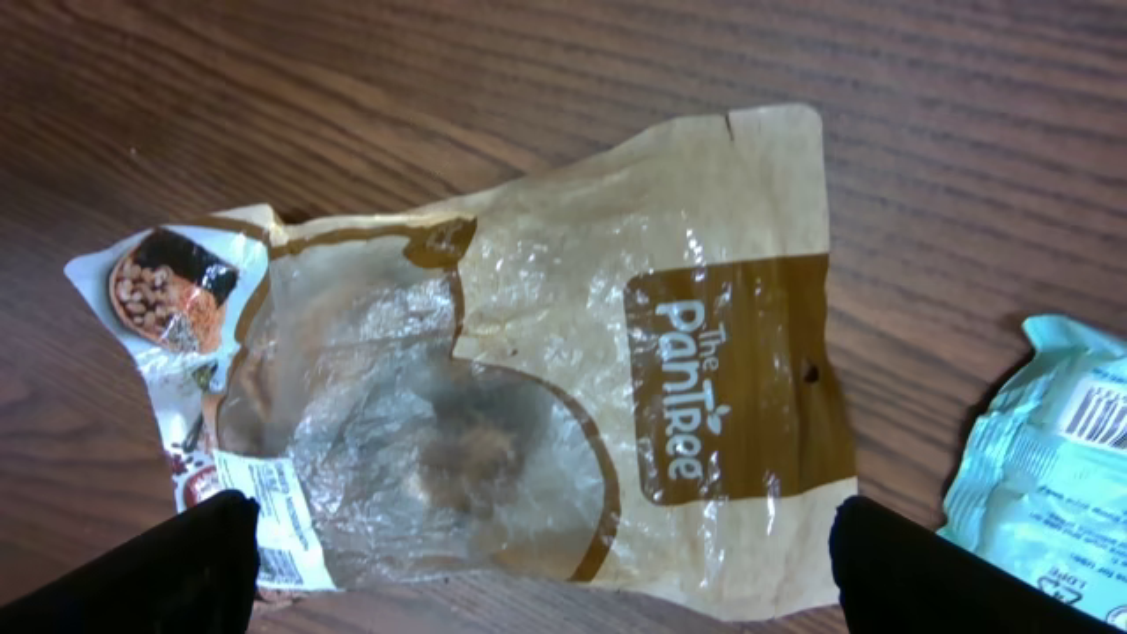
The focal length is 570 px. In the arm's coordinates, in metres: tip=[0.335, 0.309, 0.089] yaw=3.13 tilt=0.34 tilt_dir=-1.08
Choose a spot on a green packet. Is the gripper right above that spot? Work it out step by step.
Green packet: pixel (1034, 504)
Spot straight below the gripper: (601, 403)
Gap right in the picture ≈ 0.115 m
Gap up in the picture ≈ -0.022 m
Picture right, in the arm's axes = (cos(yaw), sin(yaw)) = (cos(3.13), sin(3.13)) = (-1.000, 0.012)
Picture up, in the arm's axes = (-sin(yaw), cos(yaw)) = (-0.012, -1.000)
Move = gap right * picture right + gap up * picture up = 0.115 * (-1.000, 0.012) + (-0.022) * (-0.012, -1.000) = (-0.115, 0.023) m
Target = tip + move = (0.335, 0.309) + (-0.115, 0.023) = (0.220, 0.332) m
Length of the move = sqrt((-0.115)^2 + 0.023^2) = 0.117 m
Lined up (within 0.02 m)? 0.117 >= 0.02, so no
